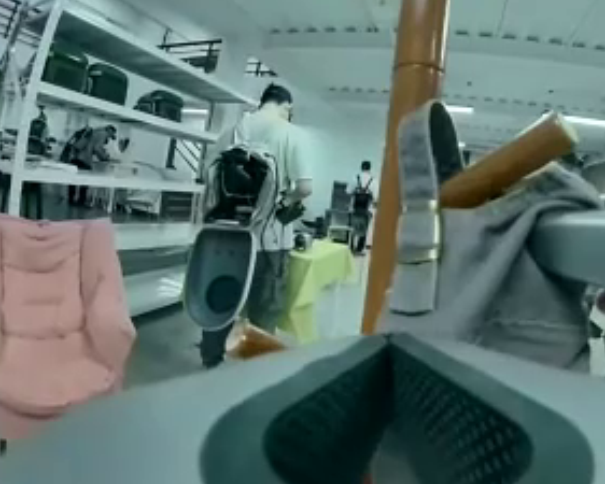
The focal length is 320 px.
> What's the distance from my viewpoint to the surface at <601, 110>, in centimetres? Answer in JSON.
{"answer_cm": 294.4}
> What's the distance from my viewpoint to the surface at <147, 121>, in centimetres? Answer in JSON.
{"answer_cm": 187.0}
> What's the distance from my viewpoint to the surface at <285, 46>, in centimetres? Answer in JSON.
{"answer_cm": 311.6}
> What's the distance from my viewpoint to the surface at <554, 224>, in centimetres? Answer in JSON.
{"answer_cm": 9.8}
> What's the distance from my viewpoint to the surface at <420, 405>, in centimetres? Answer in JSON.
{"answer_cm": 9.2}
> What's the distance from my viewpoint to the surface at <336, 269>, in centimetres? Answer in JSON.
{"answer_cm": 202.4}
